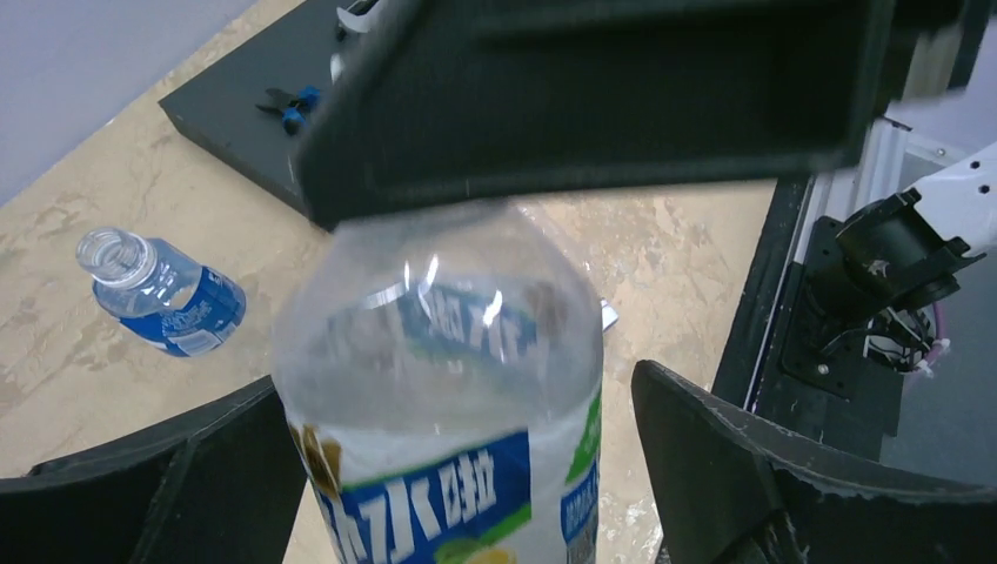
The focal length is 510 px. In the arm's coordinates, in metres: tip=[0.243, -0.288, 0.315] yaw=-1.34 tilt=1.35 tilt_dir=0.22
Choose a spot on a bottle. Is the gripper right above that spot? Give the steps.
Bottle: pixel (171, 299)
Where the gripper would land: (479, 367)
Error right in the picture ≈ -0.184 m
Error up in the picture ≈ 0.086 m
Picture right, in the arm's axes = (cos(yaw), sin(yaw)) = (cos(-1.34), sin(-1.34)) = (0.229, -0.973)
Picture up, in the arm's axes = (-sin(yaw), cos(yaw)) = (0.973, 0.229)
Move = error right × picture right + error up × picture up = -0.184 × (0.229, -0.973) + 0.086 × (0.973, 0.229) = (0.042, 0.199) m
Goal = tip + move = (0.243, -0.288) + (0.042, 0.199) = (0.285, -0.089) m
Length of the move = √(0.042² + 0.199²) = 0.203 m
Lined up (within 0.02 m)? 0.203 ≥ 0.02, so no
